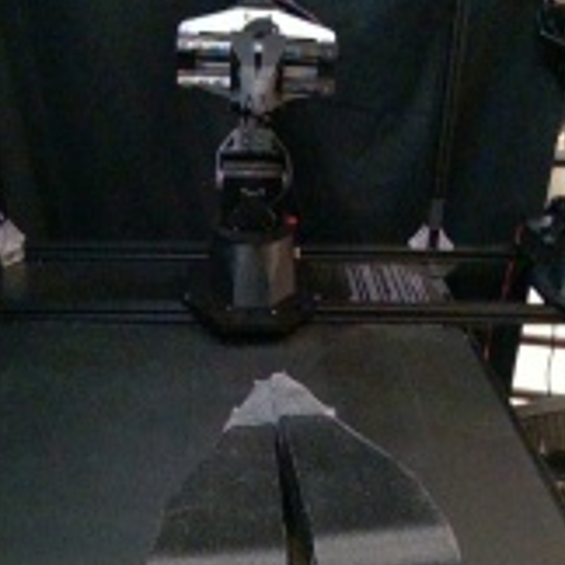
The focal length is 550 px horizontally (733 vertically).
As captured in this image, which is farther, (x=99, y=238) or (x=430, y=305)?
(x=99, y=238)

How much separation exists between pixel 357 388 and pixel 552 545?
0.837ft

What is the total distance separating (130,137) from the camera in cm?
93.9

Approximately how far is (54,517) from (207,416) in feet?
0.632

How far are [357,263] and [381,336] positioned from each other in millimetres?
194

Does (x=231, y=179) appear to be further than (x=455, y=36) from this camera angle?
No

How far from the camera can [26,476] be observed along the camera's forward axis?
1.822ft

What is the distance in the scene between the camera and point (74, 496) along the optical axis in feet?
1.764

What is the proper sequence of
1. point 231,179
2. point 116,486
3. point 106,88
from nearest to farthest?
1. point 116,486
2. point 231,179
3. point 106,88

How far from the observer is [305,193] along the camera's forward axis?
39.28 inches

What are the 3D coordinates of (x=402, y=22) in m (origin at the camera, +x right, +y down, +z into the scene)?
(0.198, -0.320, 0.925)

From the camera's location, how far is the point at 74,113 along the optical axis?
91.8 centimetres

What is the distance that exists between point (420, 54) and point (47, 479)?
0.762m

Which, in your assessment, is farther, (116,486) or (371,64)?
(371,64)

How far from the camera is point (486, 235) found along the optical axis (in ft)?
3.451

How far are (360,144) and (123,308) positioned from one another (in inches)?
18.31

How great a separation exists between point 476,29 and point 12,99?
77.9 cm

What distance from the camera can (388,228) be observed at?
40.48 inches

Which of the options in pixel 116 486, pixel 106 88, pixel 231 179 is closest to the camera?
pixel 116 486

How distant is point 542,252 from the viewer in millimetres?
937

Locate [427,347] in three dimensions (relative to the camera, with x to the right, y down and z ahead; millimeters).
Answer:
(204, 69, 779)

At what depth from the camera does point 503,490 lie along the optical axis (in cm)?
58.0

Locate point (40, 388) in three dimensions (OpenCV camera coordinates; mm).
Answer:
(-302, 99, 662)
